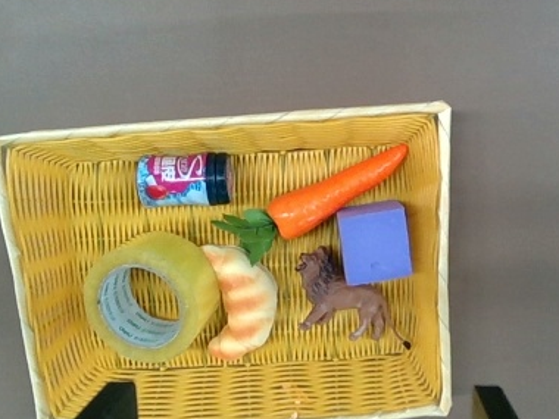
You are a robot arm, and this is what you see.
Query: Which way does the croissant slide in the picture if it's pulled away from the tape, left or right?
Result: Right.
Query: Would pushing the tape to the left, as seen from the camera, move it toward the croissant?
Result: No.
